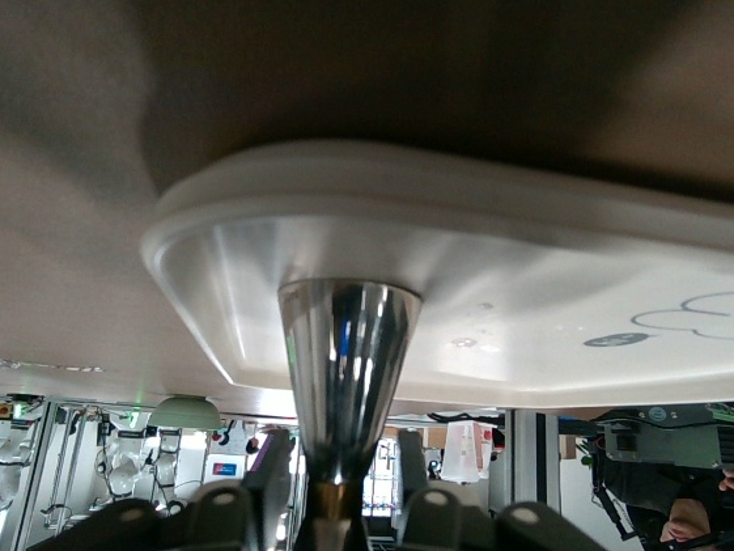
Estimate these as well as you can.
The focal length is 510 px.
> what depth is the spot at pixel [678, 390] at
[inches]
10.2in
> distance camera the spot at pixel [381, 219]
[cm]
6.7cm
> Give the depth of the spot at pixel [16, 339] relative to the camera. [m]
0.308m
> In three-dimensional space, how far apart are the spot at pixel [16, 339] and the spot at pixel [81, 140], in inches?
11.6in
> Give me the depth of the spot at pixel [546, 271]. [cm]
10.6cm
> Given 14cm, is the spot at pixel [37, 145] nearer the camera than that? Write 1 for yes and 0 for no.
1
